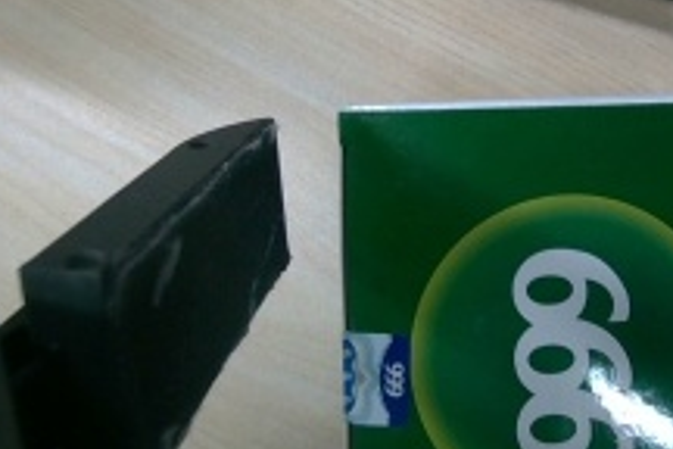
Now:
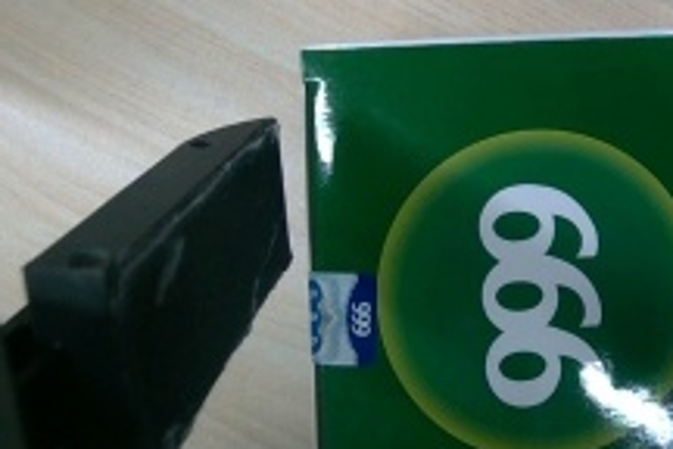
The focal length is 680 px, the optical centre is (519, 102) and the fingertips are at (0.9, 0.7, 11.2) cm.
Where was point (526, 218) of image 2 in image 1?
[559, 283]
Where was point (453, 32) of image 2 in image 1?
[479, 78]
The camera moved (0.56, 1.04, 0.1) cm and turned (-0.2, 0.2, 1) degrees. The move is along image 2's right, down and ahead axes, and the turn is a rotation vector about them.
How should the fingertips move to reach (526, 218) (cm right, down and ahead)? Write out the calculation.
In image 1: (559, 283)
Lens distortion: small
With the camera's turn undone = (559, 283) rotated by (0.2, -0.2, -1) degrees = (560, 280)
Disparity in y = 280 - 218 = 62 px
Pixels from centre = 280 - 102 = 178 px
Depth = (focal length * move down - pixels from centre * move ahead) / disparity = (680 * 1.04 - 178 * 0.1) / 62 = (707.2 - 17.8) / 62 = 689.4 / 62 = 11.1 cm
Right of the camera = (x - centre x) * depth / focal length = (526 - 519) * 11.1 / 680 = 0.1 cm
Down from the camera = (y - centre y) * depth / focal length = (218 - 102) * 11.1 / 680 = 1.9 cm
From the fingertips = (right, down, depth) - fingertips = (0.1, 1.9, 11.1) - (0.9, 0.7, 11.2) = (-0.8, 1.2, -0.1) cm
Between the fingers? maybe
